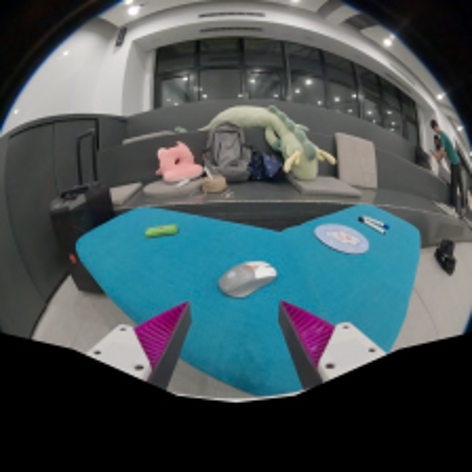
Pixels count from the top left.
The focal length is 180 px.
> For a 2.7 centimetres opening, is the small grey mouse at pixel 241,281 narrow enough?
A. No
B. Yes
A
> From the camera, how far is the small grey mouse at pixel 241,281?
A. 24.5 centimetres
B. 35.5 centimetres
B
